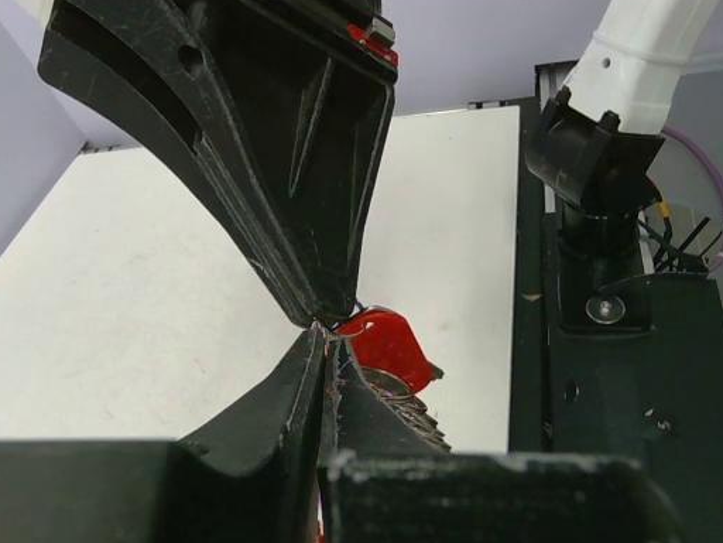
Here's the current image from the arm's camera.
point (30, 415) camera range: 56.5cm
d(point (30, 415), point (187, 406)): 18.8cm
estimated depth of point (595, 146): 40.6cm
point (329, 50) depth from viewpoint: 17.0cm
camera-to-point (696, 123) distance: 59.9cm
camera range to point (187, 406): 52.2cm
